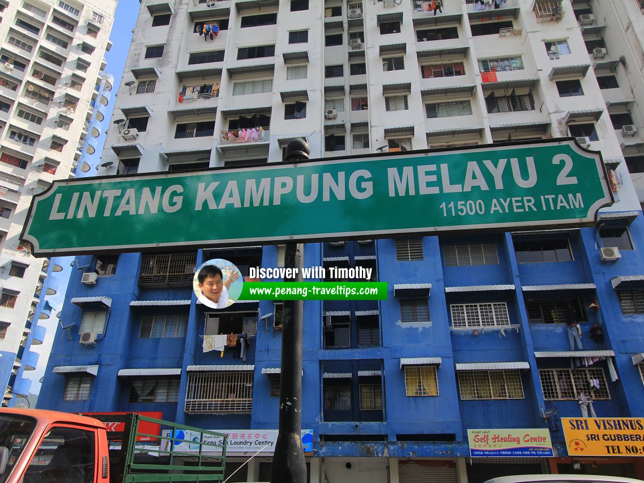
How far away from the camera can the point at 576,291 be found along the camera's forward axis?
23.0 metres

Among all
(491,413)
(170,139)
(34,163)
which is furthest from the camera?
(34,163)

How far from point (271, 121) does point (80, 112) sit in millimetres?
30677

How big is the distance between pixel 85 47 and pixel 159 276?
39.1m

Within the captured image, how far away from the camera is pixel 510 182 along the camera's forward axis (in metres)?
2.50

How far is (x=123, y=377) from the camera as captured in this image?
907 inches

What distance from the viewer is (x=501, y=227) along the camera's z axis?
7.76 feet

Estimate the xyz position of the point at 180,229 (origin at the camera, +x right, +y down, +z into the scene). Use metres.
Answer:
(-0.81, -0.07, 2.58)

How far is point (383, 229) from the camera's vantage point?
2388mm

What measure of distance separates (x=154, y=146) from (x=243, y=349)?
46.7 feet

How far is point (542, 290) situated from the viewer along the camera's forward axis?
2289 cm

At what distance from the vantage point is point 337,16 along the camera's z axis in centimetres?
3641

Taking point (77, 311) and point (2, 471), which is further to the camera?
point (77, 311)

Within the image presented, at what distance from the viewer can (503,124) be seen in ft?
89.9

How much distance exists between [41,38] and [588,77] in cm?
5129

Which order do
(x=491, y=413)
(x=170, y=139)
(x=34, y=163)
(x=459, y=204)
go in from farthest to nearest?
1. (x=34, y=163)
2. (x=170, y=139)
3. (x=491, y=413)
4. (x=459, y=204)

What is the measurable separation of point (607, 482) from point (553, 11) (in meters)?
33.5

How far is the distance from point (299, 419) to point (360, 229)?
99cm

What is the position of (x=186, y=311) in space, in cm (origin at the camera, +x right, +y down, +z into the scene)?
(-750, 386, 2492)

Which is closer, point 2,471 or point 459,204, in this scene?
point 459,204

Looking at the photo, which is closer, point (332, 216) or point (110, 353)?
point (332, 216)

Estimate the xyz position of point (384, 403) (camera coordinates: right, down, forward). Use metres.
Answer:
(2.87, 7.47, 20.94)

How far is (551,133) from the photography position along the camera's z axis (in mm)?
26959
